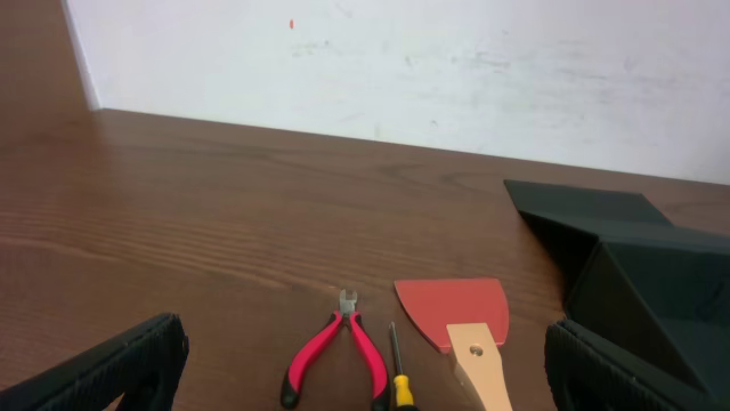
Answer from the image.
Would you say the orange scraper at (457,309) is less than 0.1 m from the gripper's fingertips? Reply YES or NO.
NO
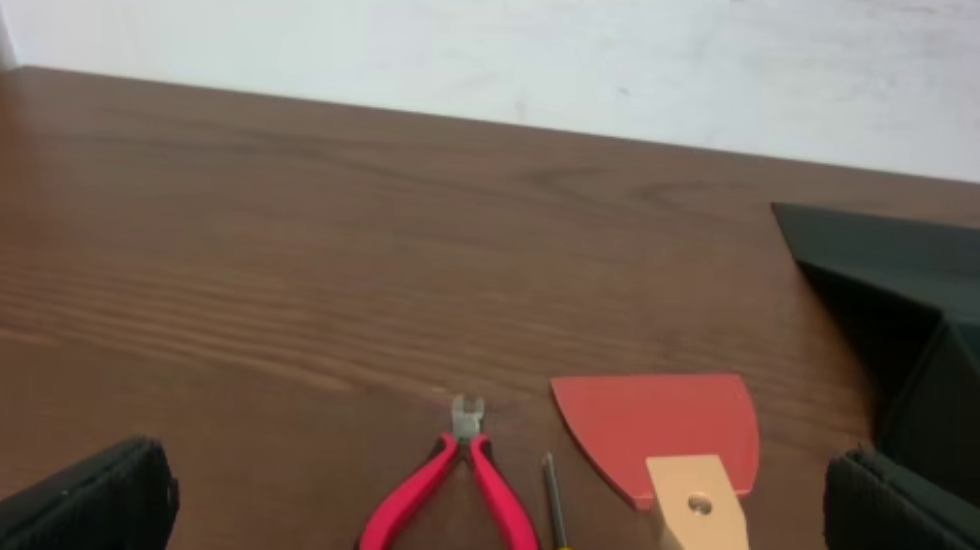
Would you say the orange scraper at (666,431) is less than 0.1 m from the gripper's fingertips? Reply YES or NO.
NO
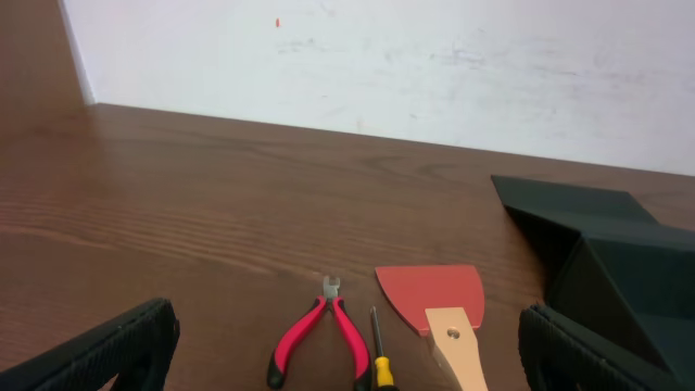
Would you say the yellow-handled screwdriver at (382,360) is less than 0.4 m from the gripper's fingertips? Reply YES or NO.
YES
